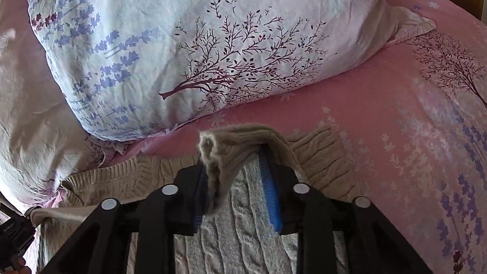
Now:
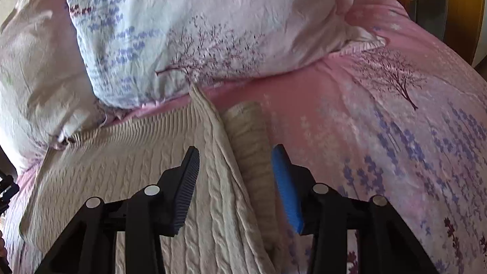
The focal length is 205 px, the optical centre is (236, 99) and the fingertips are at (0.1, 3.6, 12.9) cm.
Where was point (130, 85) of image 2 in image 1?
[127, 116]
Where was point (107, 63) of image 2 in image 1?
[89, 89]
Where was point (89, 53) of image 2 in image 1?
[63, 78]
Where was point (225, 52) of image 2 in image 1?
[269, 54]
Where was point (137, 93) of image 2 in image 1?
[138, 125]
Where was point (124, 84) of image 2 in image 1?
[118, 115]
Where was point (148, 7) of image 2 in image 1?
out of view
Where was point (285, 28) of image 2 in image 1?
[349, 12]
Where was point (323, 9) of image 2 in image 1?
out of view
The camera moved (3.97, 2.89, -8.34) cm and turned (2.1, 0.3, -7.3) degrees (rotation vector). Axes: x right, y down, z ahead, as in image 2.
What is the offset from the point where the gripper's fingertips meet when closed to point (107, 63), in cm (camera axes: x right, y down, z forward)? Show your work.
Same point in image 1: (89, 89)
Lens distortion: large, but it has little effect on this depth
Without the rotation = (89, 89) rotated by (-2.1, -0.3, 7.3) degrees = (90, 78)
Shift in x = 90 − 107 = -17 px
Pixels from centre = 90 − 236 = -146 px
Depth = (focal length × move right − pixels from centre × move ahead) ÷ shift = (205 × 3.97 − (-146) × (-8.34)) ÷ (-17) = (813.85 − 1217.64) ÷ (-17) = -403.79 ÷ (-17) = 23.8 cm
Right of the camera ≈ -17.6 cm
Down from the camera ≈ -4.8 cm
From the fingertips = (right, down, depth) − fingertips = (-17.6, -4.8, 23.8) − (0.1, 3.6, 12.9) = (-17.7, -8.4, 10.9) cm
Between the fingers? no
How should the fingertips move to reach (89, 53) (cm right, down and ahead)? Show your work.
Same point in image 1: (63, 78)
Lens distortion: too large to triangulate
Depth by eye ≈ 23.6 cm
Right of the camera ≈ -21.3 cm
Down from the camera ≈ -6.6 cm
From the fingertips = (right, down, depth) − fingertips = (-21.3, -6.6, 23.6) − (0.1, 3.6, 12.9) = (-21.4, -10.2, 10.7) cm
Between the fingers? no
